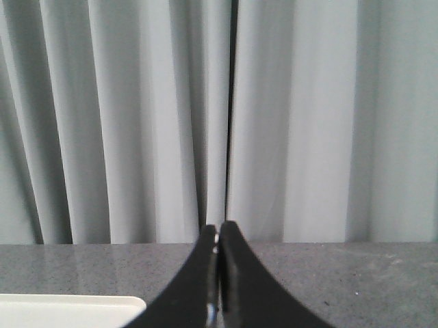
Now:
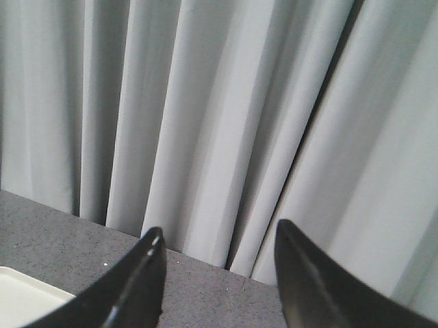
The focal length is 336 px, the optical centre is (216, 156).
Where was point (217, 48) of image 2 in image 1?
[132, 41]
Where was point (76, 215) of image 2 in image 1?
[41, 243]
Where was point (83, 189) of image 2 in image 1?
[41, 213]
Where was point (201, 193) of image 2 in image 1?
[156, 177]
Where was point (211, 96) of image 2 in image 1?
[140, 85]
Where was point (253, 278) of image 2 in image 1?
hidden
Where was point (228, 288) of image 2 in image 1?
hidden
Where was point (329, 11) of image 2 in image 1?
out of view
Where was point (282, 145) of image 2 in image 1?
[213, 107]
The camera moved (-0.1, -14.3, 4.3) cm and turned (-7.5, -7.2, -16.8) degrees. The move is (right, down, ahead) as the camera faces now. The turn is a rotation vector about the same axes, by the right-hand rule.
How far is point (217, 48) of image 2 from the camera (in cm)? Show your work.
In image 1: (132, 41)
Lens distortion: small
Corrected for the turn = (132, 41) rotated by (7.5, 7.2, 16.8) degrees = (216, -22)
Parallax in y = -22 - 48 = -70 px
Pixels from centre = -22 - 156 = -178 px
Depth = (focal length · move down - pixels from centre · move ahead) / parallax = (336 · (-14.3) - (-178) · 4.3) / (-70) = (-4804.8 - (-765.4)) / (-70) = -4039.4 / (-70) = 57.7 cm
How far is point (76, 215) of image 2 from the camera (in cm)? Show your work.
In image 1: (41, 243)
Lens distortion: small
Corrected for the turn = (41, 243) rotated by (7.5, 7.2, 16.8) degrees = (83, 150)
Parallax in y = 150 - 215 = -65 px
Pixels from centre = 150 - 156 = -6 px
Depth = (focal length · move down - pixels from centre · move ahead) / parallax = (336 · (-14.3) - (-6) · 4.3) / (-65) = (-4804.8 - (-25.8)) / (-65) = -4779 / (-65) = 73.5 cm
